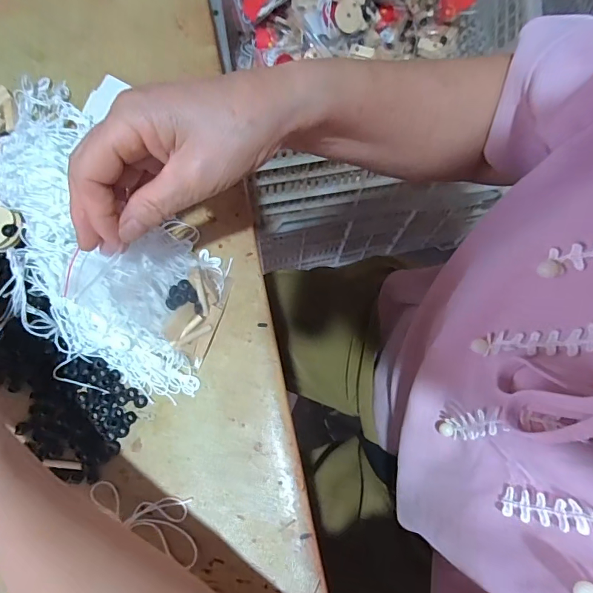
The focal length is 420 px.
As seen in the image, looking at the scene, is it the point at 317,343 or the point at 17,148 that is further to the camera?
the point at 317,343

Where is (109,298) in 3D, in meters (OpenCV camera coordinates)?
(-0.139, 0.002, 0.301)

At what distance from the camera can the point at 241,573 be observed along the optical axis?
0.929 feet

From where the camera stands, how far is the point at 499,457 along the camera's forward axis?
26.1 cm

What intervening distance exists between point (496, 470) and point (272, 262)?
0.79m

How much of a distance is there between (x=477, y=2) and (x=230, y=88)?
48.9 cm

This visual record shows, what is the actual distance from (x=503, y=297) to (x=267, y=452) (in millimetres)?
193

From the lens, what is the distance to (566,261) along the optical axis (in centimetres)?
24.6

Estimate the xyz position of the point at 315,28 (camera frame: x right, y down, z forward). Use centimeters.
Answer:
(2.0, -31.2, 51.4)

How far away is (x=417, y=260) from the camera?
118.2cm

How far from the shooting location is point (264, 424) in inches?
12.15

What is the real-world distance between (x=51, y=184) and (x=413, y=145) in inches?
10.69

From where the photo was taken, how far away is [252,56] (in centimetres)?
57.1

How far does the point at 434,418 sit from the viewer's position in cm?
31.7

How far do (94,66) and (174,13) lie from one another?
89mm

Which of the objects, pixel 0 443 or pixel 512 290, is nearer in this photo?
pixel 0 443

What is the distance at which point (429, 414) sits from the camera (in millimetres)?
321

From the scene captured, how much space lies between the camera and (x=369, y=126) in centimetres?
28.4

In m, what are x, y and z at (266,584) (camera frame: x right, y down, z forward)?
(-0.021, 0.201, 0.281)

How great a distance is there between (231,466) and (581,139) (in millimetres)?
297

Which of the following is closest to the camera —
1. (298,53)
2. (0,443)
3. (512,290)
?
(0,443)

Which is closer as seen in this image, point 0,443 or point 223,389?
point 0,443

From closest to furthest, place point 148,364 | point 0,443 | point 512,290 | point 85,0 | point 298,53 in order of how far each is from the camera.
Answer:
point 0,443
point 512,290
point 148,364
point 85,0
point 298,53
